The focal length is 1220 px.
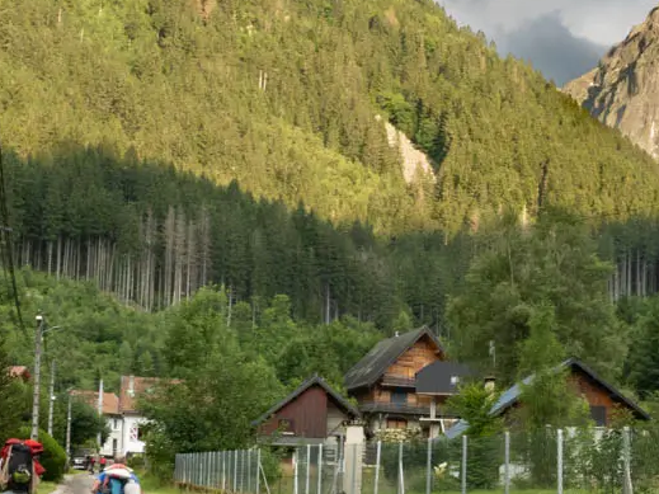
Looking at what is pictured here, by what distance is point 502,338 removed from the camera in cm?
7131

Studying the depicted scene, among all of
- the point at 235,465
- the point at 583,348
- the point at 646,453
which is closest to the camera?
the point at 646,453

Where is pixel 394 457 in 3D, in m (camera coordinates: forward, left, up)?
(20.70, -1.11, -3.60)

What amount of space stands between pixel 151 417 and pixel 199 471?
8633 mm

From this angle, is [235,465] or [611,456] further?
[235,465]

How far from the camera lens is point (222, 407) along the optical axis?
173 ft

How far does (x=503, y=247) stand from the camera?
7437 cm

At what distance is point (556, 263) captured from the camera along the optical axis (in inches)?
2833

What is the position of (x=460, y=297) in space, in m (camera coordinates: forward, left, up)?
(73.99, -7.97, -3.10)

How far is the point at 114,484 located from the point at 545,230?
5861 centimetres

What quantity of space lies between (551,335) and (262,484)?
33.1 m

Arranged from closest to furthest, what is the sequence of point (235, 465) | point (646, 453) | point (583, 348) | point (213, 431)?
point (646, 453) → point (235, 465) → point (213, 431) → point (583, 348)

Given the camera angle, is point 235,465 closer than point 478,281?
Yes

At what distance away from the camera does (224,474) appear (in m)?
40.8

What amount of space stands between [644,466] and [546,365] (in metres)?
49.8

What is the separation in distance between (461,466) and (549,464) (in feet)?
10.7

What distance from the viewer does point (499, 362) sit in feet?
234

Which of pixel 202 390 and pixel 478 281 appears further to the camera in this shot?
pixel 478 281

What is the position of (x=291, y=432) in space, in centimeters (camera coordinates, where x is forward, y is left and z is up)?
(7957, 250, -1218)

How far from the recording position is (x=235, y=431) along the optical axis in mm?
52345

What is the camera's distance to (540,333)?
64.7 metres

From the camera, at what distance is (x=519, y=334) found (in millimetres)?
70936

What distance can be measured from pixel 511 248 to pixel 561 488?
2421 inches
